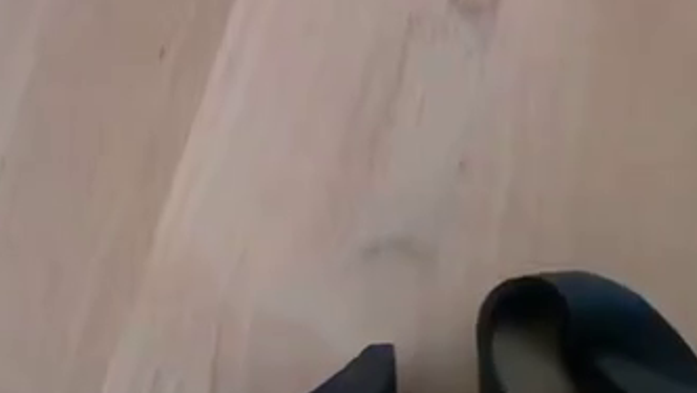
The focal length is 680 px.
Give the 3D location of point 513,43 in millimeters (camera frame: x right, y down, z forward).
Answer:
(26, -24, 106)

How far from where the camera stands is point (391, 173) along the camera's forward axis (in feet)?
0.331

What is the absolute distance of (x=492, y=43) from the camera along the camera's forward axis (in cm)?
10.6

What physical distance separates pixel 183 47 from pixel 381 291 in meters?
0.047

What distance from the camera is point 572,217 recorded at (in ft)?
0.319

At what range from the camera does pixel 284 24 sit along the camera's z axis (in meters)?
0.109

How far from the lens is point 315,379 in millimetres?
93

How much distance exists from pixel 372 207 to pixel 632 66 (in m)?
0.046

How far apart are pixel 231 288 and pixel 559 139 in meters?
0.053

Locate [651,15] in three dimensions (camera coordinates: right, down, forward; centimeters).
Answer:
(4.8, -2.8, 10.6)

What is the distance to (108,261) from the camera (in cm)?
9.9

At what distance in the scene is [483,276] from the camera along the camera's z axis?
9.6 cm

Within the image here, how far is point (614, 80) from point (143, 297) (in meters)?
0.076

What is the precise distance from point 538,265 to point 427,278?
0.016 metres

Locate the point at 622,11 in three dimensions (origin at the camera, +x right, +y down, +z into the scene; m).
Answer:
(0.043, -0.029, 0.106)

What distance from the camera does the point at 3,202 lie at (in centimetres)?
10.2

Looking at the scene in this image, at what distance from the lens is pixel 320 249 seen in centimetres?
9.8
